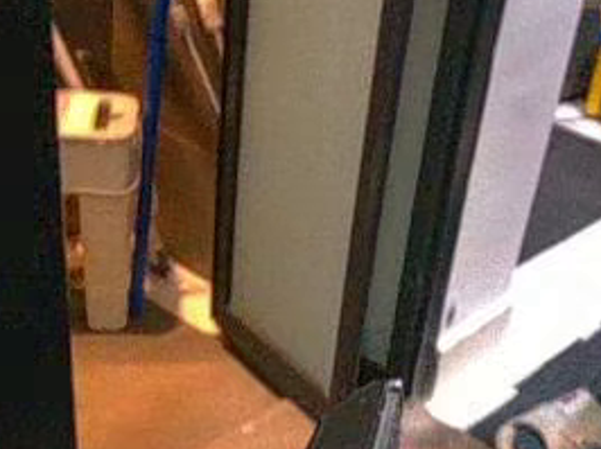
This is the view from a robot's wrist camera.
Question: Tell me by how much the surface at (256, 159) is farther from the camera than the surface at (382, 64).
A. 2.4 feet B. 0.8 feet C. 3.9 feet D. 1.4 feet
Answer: B. 0.8 feet

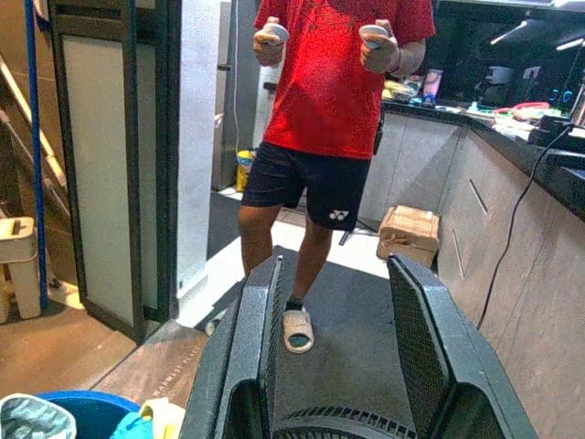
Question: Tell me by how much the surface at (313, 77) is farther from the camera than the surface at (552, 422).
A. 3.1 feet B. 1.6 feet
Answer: B. 1.6 feet

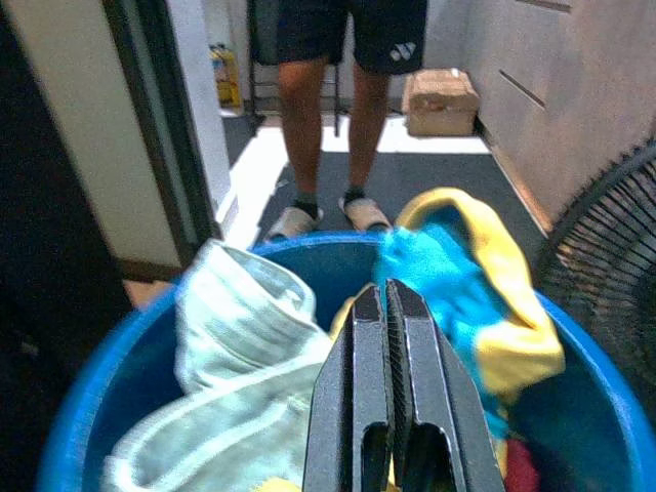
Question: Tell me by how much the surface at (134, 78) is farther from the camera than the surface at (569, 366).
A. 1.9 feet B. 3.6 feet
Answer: A. 1.9 feet

